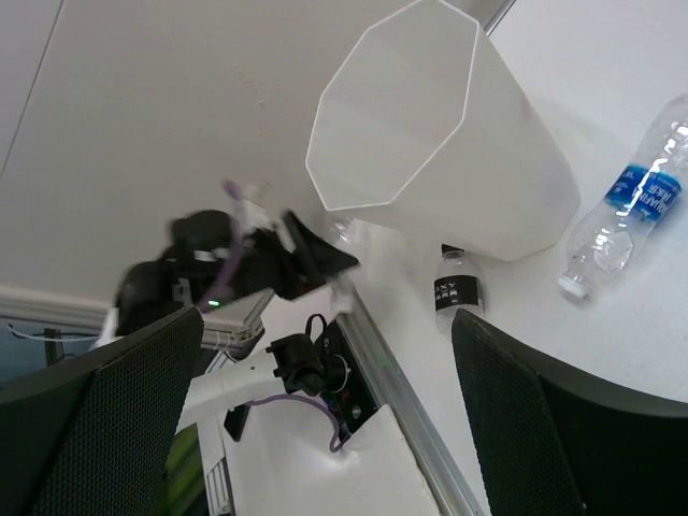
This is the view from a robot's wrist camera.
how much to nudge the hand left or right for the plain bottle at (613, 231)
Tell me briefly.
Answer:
292 millimeters to the right or so.
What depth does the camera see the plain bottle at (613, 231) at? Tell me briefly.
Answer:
That's 446 millimeters.
